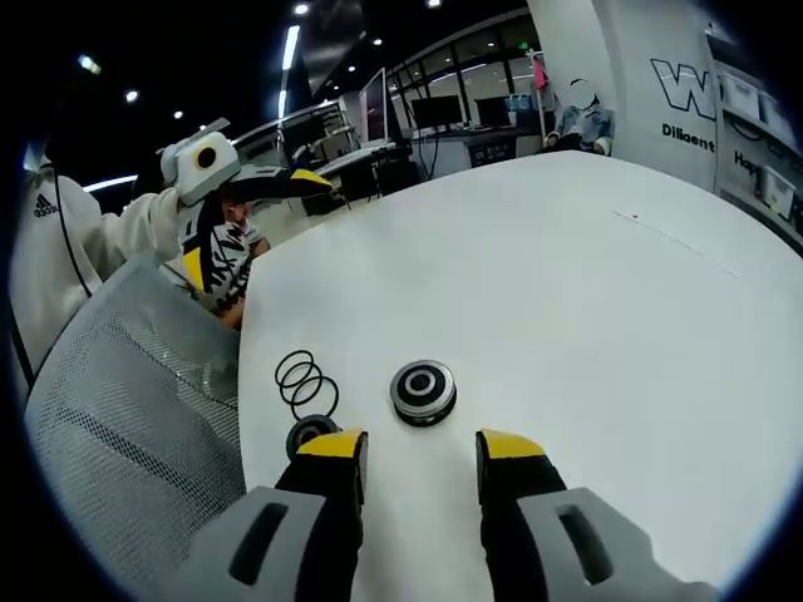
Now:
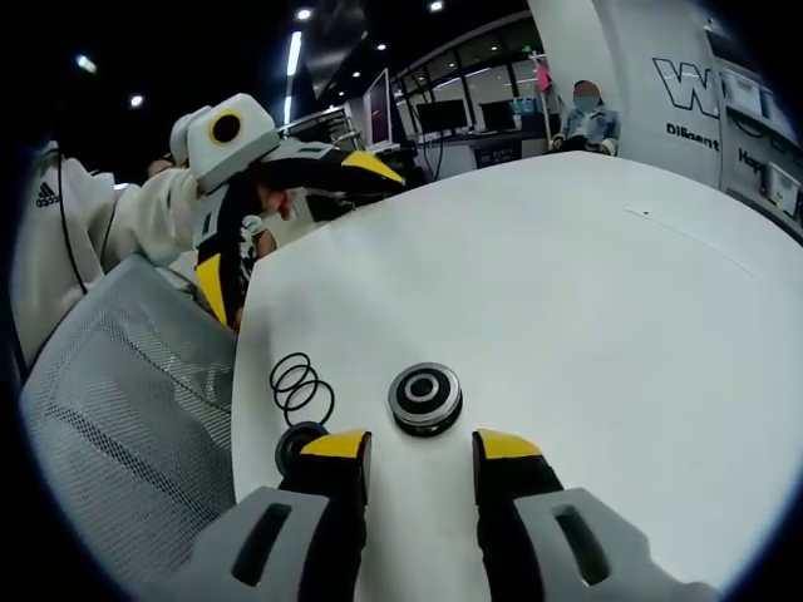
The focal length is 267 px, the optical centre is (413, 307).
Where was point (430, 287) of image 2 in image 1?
[426, 288]
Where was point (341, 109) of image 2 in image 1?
[336, 103]
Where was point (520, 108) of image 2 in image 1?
[515, 105]
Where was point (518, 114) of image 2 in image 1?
[513, 111]
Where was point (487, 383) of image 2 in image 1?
[479, 378]
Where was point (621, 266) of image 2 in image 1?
[608, 270]
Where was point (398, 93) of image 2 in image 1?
[393, 87]
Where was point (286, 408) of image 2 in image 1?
[293, 402]
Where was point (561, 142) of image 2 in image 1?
[556, 140]
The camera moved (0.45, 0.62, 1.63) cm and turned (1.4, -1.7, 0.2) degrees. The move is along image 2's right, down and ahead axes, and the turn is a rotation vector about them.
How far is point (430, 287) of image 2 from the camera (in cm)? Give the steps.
Match in image 1: (426, 288)
Lens distortion: small
Corrected for the turn = (426, 288) rotated by (-1.4, 1.7, -0.2) degrees = (434, 294)
Parallax in y = 294 − 287 = 7 px, too small to triangulate
Estimated depth ≈ 25.5 cm
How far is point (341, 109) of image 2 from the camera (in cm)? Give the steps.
Match in image 1: (336, 103)
Lens distortion: too large to triangulate
Estimated depth ≈ 376.4 cm
